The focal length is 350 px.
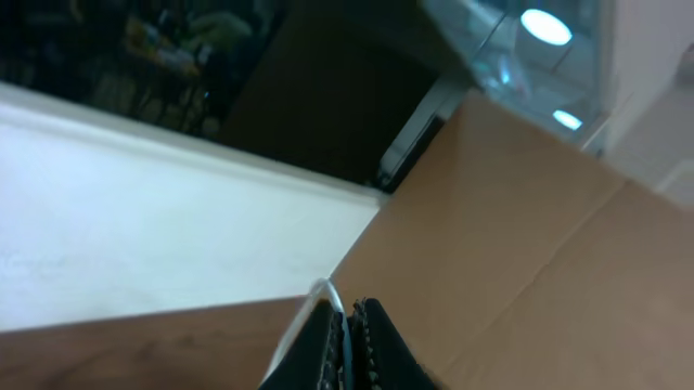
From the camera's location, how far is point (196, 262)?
70.1 cm

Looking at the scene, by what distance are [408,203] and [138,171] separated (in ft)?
2.100

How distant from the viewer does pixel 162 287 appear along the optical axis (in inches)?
26.93

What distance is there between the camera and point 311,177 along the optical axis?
0.798 meters

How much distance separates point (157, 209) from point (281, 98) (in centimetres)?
41.4

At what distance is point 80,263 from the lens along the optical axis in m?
0.545

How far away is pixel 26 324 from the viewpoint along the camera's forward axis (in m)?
0.554

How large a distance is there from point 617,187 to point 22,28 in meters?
1.181

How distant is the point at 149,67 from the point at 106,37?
0.091m

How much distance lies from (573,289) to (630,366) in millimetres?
156

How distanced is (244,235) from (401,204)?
0.428 metres

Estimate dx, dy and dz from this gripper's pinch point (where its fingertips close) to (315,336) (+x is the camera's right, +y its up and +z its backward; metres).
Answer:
(-0.006, 0.005, 0.024)

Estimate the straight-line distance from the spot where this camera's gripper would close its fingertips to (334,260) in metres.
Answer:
0.961

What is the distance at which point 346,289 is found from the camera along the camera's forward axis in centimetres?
105.8

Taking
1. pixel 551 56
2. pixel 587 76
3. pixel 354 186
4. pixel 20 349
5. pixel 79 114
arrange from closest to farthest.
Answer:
pixel 79 114, pixel 20 349, pixel 354 186, pixel 551 56, pixel 587 76

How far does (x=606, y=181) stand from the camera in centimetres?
69.4

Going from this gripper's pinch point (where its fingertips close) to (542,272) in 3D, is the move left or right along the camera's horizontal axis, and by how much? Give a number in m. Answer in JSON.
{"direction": "right", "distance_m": 0.408}

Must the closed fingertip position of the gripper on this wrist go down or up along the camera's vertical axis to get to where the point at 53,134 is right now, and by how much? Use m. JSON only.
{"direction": "up", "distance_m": 0.108}

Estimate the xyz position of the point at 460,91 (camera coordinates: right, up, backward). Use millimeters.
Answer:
(304, 287, -968)

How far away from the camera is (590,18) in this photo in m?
1.085

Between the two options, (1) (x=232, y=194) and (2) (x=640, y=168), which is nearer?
(1) (x=232, y=194)

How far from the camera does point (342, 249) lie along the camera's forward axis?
3.373 ft

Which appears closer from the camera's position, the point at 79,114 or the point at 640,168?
the point at 79,114

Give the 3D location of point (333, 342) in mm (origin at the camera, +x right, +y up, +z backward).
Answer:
(-3, -31, -75)

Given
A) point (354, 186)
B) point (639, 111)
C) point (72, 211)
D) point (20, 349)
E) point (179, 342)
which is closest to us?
point (72, 211)

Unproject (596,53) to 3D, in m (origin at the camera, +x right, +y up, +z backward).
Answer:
(0.893, 0.514, -1.260)

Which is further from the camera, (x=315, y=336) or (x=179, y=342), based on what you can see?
(x=179, y=342)
